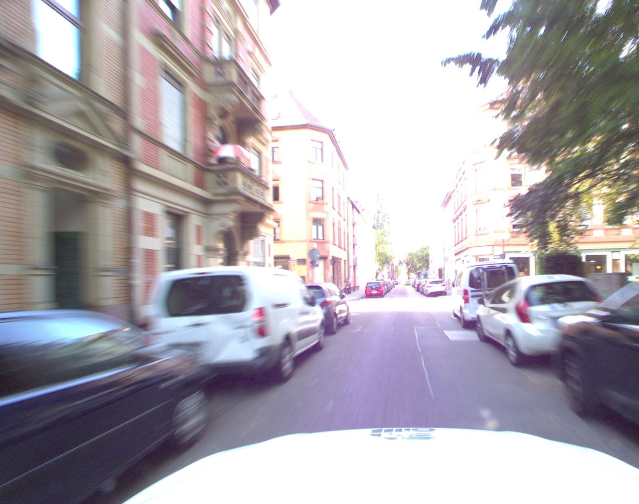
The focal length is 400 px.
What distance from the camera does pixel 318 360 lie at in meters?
7.56

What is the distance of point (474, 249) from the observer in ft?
101

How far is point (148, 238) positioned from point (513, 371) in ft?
29.6

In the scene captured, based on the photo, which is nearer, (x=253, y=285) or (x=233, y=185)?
(x=253, y=285)

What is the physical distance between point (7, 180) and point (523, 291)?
861 centimetres

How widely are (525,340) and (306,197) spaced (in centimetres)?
2915

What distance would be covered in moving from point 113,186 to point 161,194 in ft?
5.22

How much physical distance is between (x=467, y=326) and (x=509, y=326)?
5.32m

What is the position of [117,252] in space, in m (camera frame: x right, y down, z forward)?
(-4.31, 0.04, 9.92)

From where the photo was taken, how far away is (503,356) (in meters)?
6.98

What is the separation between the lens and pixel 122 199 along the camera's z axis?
10.2 metres

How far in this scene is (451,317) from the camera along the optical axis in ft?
47.4

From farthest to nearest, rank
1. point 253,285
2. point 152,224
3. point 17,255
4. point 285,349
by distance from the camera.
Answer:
point 152,224
point 17,255
point 285,349
point 253,285

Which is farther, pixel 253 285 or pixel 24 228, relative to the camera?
pixel 24 228

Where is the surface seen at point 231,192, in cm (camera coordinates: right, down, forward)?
(-260, -183, 1349)

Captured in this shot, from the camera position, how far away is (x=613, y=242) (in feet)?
87.0

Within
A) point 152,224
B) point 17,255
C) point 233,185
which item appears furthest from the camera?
point 233,185

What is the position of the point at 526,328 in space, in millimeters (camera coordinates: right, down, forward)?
(3406, 1238, 5980)

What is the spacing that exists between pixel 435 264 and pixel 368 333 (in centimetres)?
6043

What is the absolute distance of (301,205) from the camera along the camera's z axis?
112 feet

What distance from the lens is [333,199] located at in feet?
124

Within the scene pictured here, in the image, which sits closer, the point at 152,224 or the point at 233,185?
the point at 152,224

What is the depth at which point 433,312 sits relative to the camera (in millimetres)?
16404
